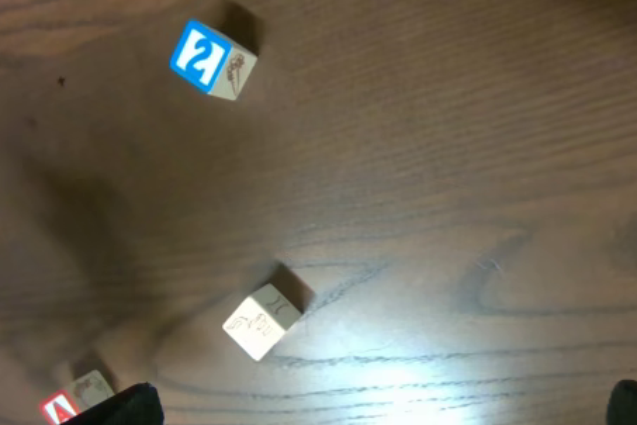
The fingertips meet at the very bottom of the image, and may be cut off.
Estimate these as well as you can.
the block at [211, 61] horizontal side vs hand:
left
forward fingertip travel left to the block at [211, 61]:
19.4 centimetres
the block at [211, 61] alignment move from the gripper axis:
left 9.2 centimetres, then up 6.2 centimetres
